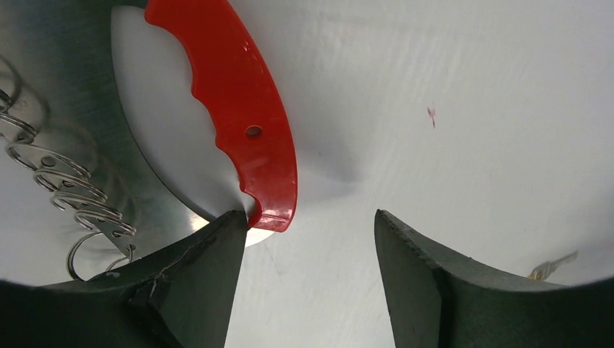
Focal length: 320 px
depth to point column 557, row 32 ... 0.147 metres.
camera range to point column 180, row 322 ... 0.079 metres.
camera depth of point column 418, row 42 ... 0.130 metres.
more distant of point column 242, row 141 / point column 452, row 210 ... Point column 452, row 210.
